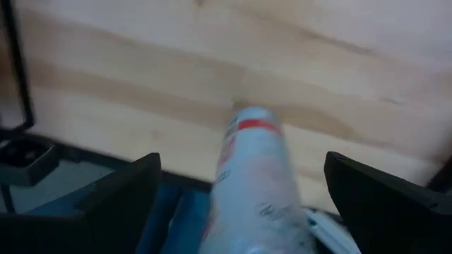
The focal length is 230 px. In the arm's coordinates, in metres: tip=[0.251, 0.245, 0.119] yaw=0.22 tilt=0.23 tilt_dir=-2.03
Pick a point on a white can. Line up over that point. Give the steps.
White can: pixel (256, 185)
Going straight down, the gripper lands at: (256, 80)
Gap right in the image ≈ 0.006 m
Gap up in the image ≈ -0.021 m
Image right, in the arm's axes = (cos(yaw), sin(yaw)) = (cos(0.22), sin(0.22)) = (0.976, 0.218)
Image up, in the arm's axes = (-sin(yaw), cos(yaw)) = (-0.218, 0.976)
Move = gap right * image right + gap up * image up = 0.006 * (0.976, 0.218) + (-0.021) * (-0.218, 0.976) = (0.010, -0.019) m
Target = tip + move = (0.251, 0.245) + (0.010, -0.019) = (0.261, 0.226) m
Distance to move = sqrt(0.010^2 + (-0.019)^2) = 0.021 m
Lined up to begin with (within 0.02 m)? 0.021 >= 0.02, so no
